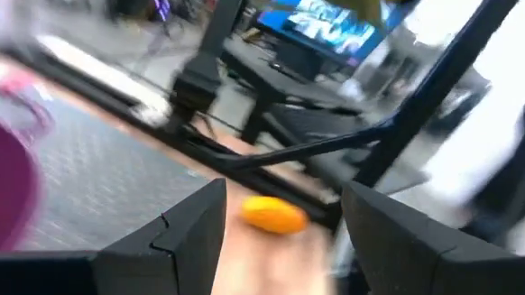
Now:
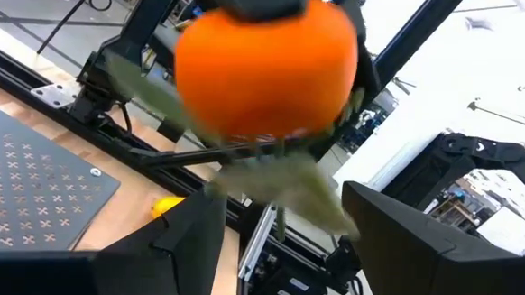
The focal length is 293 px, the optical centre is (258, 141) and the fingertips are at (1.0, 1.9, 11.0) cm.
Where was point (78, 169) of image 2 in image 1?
[175, 172]
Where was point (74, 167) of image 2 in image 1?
[171, 171]
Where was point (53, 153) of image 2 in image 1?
[153, 161]
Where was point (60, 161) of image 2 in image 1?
[159, 167]
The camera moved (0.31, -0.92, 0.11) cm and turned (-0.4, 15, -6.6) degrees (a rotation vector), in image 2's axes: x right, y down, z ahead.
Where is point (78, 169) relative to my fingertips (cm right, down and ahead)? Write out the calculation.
Match in image 1: (175, 172)
Lens distortion: small
With the camera's turn undone = (175, 172) rotated by (0.4, -15, 6.6) degrees = (80, 158)
Shift in y = 158 - 169 = -11 px
Pixels from centre = 158 - 141 = 17 px
Depth = (focal length * move down - pixels from centre * move ahead) / shift = (293 * (-0.92) - 17 * 0.11) / (-11) = (-269.56 - 1.87) / (-11) = -271.43 / (-11) = 24.7 cm
Right of the camera ~ -15.4 cm
Down from the camera ~ 2.4 cm
Offset = (right, down, depth) - fingertips = (-15.4, 2.4, 24.7) - (1.0, 1.9, 11.0) = (-16.4, 0.5, 13.7) cm
Between the fingers? no
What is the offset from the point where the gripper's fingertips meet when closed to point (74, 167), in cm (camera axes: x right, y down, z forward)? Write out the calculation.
Match in image 1: (171, 171)
Lens distortion: small
With the camera's turn undone = (171, 171) rotated by (0.4, -15, 6.6) degrees = (75, 156)
Shift in y = 156 - 167 = -11 px
Pixels from centre = 156 - 141 = 15 px
Depth = (focal length * move down - pixels from centre * move ahead) / shift = (293 * (-0.92) - 15 * 0.11) / (-11) = (-269.56 - 1.65) / (-11) = -271.21 / (-11) = 24.7 cm
Right of the camera ~ -15.7 cm
Down from the camera ~ 2.2 cm
Offset = (right, down, depth) - fingertips = (-15.7, 2.2, 24.7) - (1.0, 1.9, 11.0) = (-16.7, 0.3, 13.7) cm
Between the fingers? no
